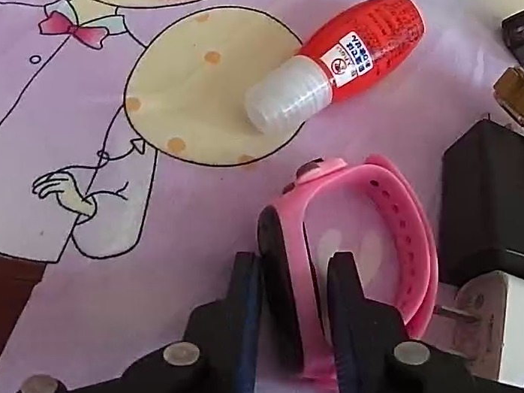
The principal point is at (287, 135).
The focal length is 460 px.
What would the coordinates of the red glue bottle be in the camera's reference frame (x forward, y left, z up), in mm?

[153, -29, 38]

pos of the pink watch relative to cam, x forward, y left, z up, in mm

[110, 0, -30]

